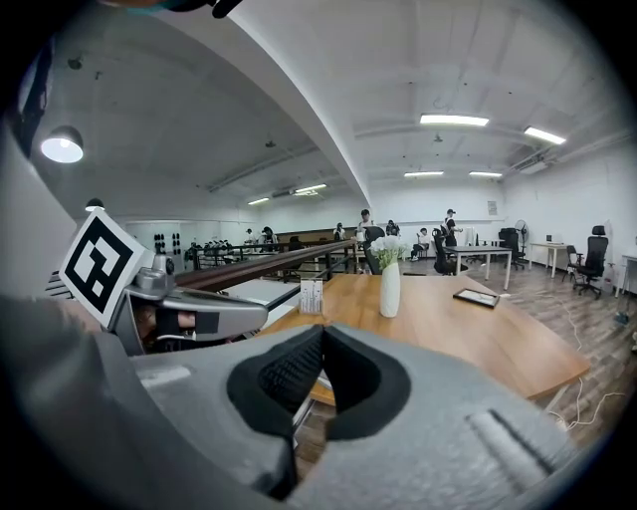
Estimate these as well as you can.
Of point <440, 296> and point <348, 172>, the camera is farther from point <348, 172>.
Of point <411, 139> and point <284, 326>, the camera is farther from point <411, 139>.
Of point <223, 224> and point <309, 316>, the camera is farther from point <223, 224>.
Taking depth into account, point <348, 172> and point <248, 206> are 5.00 m apart.
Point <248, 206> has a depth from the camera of 5.92 m.
